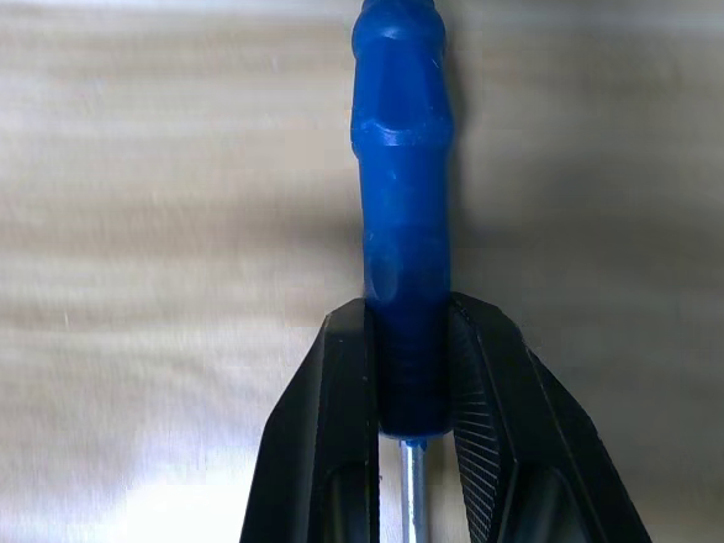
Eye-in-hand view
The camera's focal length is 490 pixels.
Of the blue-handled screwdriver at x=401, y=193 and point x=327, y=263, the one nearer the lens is the blue-handled screwdriver at x=401, y=193.
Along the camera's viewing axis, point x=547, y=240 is 11 cm out.
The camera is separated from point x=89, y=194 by 12 cm.
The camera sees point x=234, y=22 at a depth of 12 cm.
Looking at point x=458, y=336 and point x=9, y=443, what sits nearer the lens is point x=458, y=336.
